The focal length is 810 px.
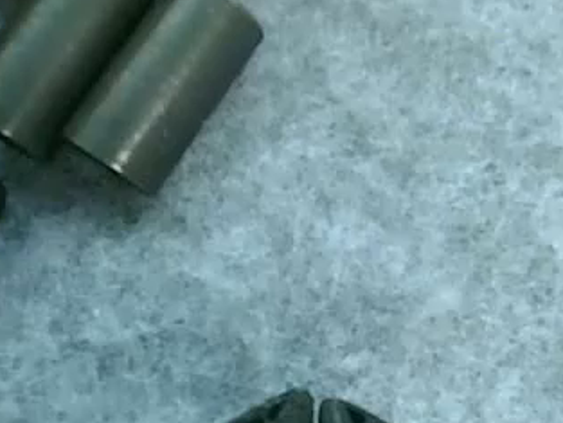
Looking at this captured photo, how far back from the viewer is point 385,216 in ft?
0.466

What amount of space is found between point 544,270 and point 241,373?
0.056m

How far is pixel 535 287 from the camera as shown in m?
0.139

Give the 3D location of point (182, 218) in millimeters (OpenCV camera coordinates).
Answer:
(-17, 1, 144)

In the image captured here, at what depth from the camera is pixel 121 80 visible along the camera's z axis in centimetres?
13.4

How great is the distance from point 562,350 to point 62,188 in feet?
0.301

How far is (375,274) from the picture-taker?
140mm

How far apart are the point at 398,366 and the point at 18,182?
7.3 cm

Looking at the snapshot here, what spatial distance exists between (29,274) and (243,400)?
0.043 m

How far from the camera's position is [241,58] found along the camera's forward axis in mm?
141

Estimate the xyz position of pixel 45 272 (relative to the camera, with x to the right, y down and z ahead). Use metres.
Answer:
(-0.040, 0.011, 0.144)

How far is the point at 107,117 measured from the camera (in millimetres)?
132

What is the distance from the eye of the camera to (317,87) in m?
0.148

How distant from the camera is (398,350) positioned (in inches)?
5.41
